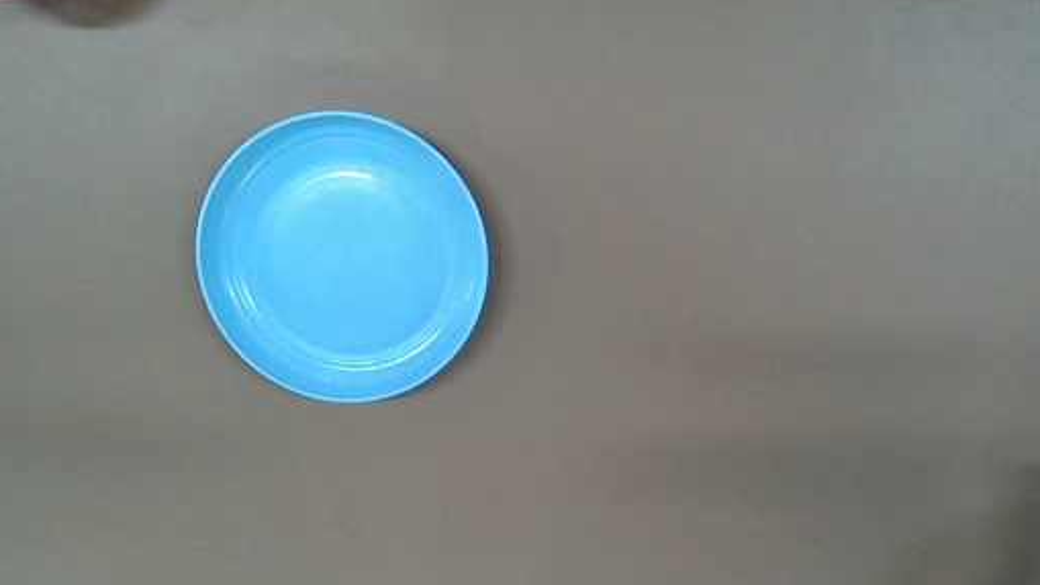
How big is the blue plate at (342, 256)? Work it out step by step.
Actual size ≈ 19.8 cm
Opposite edges: (197, 256), (489, 256)
Apparent size = 489 − 197 = 292 px
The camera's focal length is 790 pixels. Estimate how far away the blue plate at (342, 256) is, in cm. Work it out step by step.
Distance = focal length × actual size / apparent size = 790 × 19.8 / 292 = 53.6 cm
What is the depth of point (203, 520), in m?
0.598
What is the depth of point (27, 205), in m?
0.547
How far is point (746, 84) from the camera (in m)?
0.530
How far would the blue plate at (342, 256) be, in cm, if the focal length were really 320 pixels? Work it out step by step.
Distance = focal length × actual size / apparent size = 320 × 19.8 / 292 = 21.7 cm
